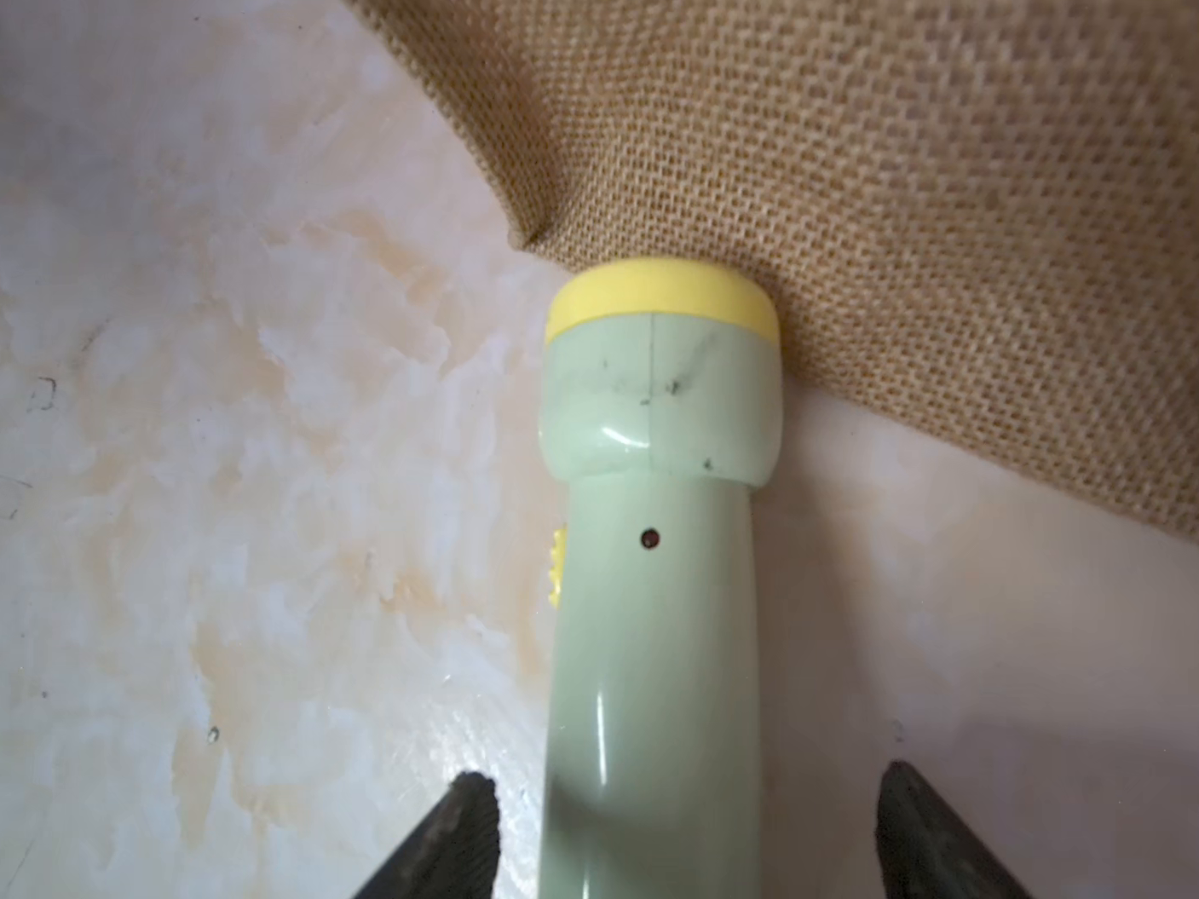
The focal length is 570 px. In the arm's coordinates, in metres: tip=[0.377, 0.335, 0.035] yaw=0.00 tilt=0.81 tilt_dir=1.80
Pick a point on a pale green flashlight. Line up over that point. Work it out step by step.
Pale green flashlight: at (648, 605)
Going straight down, the gripper lands at: (689, 804)
Offset right in the image ~ -0.003 m
Offset up in the image ~ 0.028 m
Image right, in the arm's axes = (cos(yaw), sin(yaw)) = (cos(0.00), sin(0.00)) = (1.000, 0.000)
Image up, in the arm's axes = (-sin(yaw), cos(yaw)) = (0.000, 1.000)
Move = offset right * image right + offset up * image up = -0.003 * (1.000, 0.000) + 0.028 * (0.000, 1.000) = (-0.003, 0.028) m
New position = tip + move = (0.377, 0.335) + (-0.003, 0.028) = (0.374, 0.363) m
Distance to move = sqrt((-0.003)**2 + 0.028**2) = 0.028 m
Lined up to begin with (within 0.02 m)? 0.028 >= 0.02, so no
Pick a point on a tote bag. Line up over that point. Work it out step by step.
Tote bag: at (994, 209)
Going straight down, the gripper lands at: (689, 804)
Offset right in the image ~ 0.052 m
Offset up in the image ~ 0.079 m
Image right, in the arm's axes = (cos(yaw), sin(yaw)) = (cos(0.00), sin(0.00)) = (1.000, 0.000)
Image up, in the arm's axes = (-sin(yaw), cos(yaw)) = (0.000, 1.000)
Move = offset right * image right + offset up * image up = 0.052 * (1.000, 0.000) + 0.079 * (0.000, 1.000) = (0.052, 0.079) m
New position = tip + move = (0.377, 0.335) + (0.052, 0.079) = (0.429, 0.414) m
Distance to move = sqrt(0.052**2 + 0.079**2) = 0.095 m
Lined up to begin with (within 0.02 m)? 0.095 >= 0.02, so no
